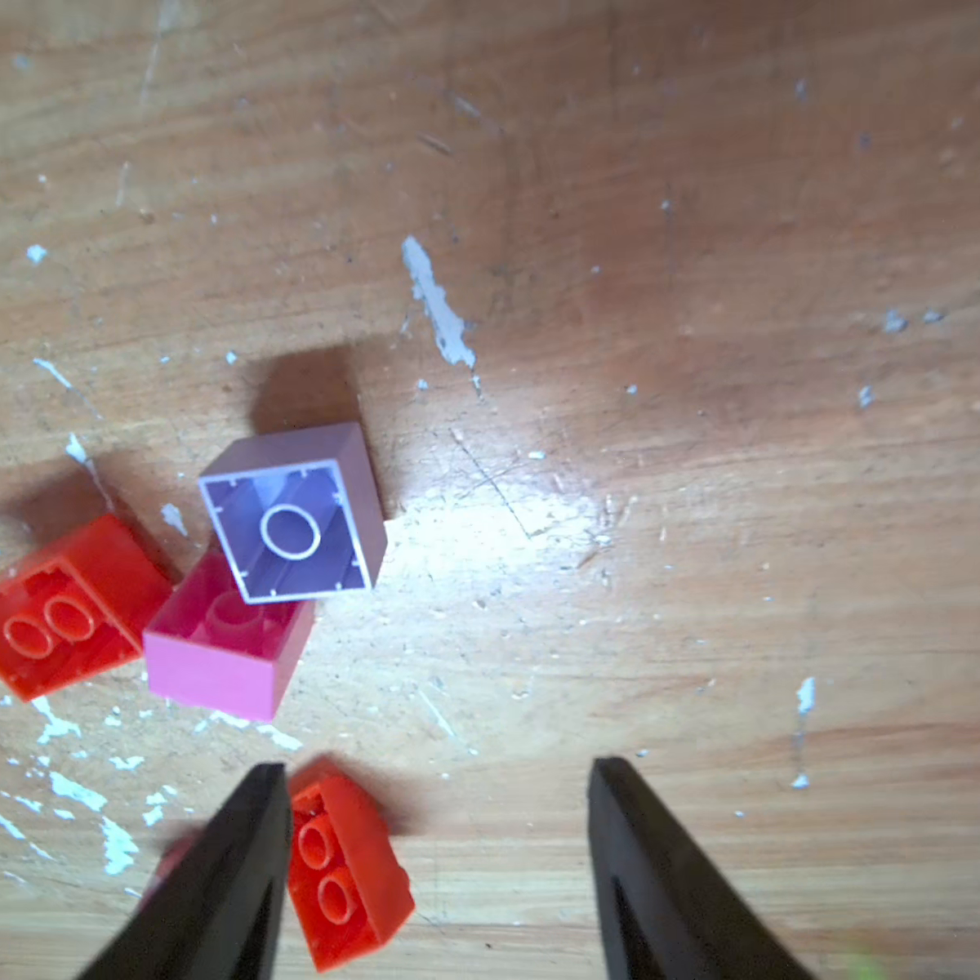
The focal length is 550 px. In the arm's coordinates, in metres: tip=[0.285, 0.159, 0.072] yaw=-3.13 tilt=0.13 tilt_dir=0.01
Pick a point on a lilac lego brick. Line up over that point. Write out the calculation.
Lilac lego brick: at (288, 487)
Spot straight below the gripper: (472, 574)
Gap right in the picture: about -0.041 m
Gap up in the picture: about 0.031 m
Picture right, in the arm's axes = (cos(yaw), sin(yaw)) = (cos(-3.13), sin(-3.13)) = (-1.000, -0.012)
Picture up, in the arm's axes = (-sin(yaw), cos(yaw)) = (0.012, -1.000)
Move = gap right * picture right + gap up * picture up = -0.041 * (-1.000, -0.012) + 0.031 * (0.012, -1.000) = (0.041, -0.031) m
New position = tip + move = (0.285, 0.159) + (0.041, -0.031) = (0.326, 0.128) m
Length of the move = sqrt(0.041^2 + (-0.031)^2) = 0.051 m
Lined up to begin with (within 0.02 m)? 0.051 >= 0.02, so no
